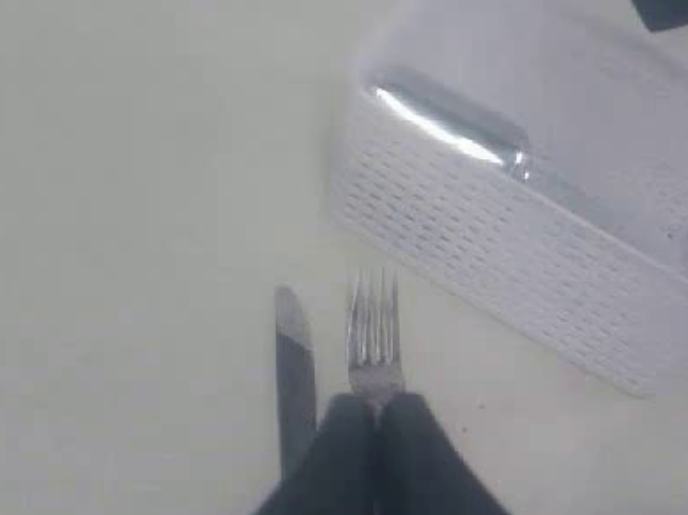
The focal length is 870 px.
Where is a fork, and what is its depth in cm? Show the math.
Pixel: (374, 340)
Endpoints: (347, 339), (398, 335)
Size in the image = √((398 - 347)² + (339 - 335)²) = 51 px
Real size ≈ 2.5 cm
Distance from the camera = focal length · real size / size in the image = 870 · 2.5 / 51 = 42.6 cm
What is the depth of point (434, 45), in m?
0.494
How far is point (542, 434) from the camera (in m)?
0.414
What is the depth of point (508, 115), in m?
0.506
